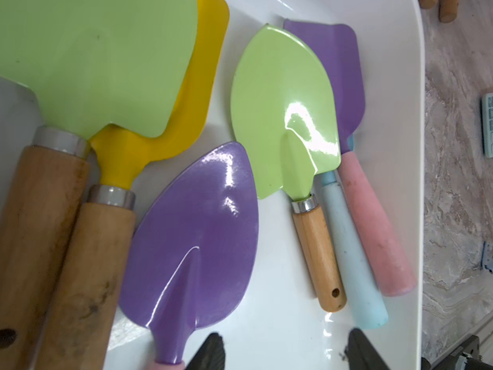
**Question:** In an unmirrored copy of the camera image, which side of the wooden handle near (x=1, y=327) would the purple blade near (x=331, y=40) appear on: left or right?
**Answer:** right

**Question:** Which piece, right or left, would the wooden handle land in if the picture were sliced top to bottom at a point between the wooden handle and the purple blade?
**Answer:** left

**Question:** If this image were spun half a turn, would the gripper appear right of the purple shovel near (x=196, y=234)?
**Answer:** no

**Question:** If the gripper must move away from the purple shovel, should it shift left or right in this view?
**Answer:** right

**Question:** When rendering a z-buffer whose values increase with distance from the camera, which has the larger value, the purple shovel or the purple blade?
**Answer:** the purple blade

